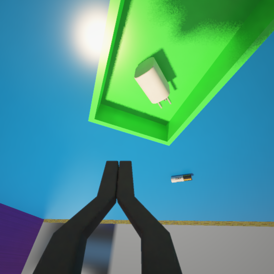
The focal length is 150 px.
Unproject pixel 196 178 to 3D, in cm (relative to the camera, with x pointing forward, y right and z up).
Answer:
(39.2, 15.3, -10.6)

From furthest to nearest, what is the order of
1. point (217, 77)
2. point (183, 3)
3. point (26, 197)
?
point (26, 197) > point (217, 77) > point (183, 3)

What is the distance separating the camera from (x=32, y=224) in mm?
846

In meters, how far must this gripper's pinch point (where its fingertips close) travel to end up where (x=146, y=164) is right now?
0.268

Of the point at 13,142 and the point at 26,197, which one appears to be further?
the point at 26,197

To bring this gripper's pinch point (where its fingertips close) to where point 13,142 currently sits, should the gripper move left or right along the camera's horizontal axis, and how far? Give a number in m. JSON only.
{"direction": "left", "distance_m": 0.258}

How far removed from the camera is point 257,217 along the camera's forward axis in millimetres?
596

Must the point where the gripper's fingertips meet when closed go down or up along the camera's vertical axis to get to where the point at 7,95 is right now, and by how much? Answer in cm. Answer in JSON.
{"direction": "up", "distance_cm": 8.3}

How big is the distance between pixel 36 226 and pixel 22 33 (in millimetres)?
1037

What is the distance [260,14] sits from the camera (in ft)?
0.424

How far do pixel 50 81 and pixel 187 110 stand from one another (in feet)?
0.628

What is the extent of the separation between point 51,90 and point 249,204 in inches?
25.19

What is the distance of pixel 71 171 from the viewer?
16.30 inches

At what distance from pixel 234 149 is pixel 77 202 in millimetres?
590

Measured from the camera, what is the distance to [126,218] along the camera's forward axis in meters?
0.757

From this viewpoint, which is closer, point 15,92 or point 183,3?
point 183,3

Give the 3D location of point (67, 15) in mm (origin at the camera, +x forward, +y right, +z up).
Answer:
(154, -70, 123)

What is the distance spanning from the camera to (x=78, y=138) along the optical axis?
304 millimetres

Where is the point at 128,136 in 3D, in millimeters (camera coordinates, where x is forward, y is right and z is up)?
(288, -16, 0)

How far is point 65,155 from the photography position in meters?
0.356

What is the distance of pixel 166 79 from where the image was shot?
194 millimetres

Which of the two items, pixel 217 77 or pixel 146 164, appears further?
pixel 146 164

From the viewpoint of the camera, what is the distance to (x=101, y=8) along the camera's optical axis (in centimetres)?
14.8

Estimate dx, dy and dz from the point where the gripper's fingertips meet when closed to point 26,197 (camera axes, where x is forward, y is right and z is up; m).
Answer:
(0.519, -0.438, -0.226)

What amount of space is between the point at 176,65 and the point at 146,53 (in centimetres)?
3.8

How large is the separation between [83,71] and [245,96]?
0.720 feet

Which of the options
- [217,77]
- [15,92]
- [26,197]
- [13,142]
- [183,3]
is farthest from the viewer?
[26,197]
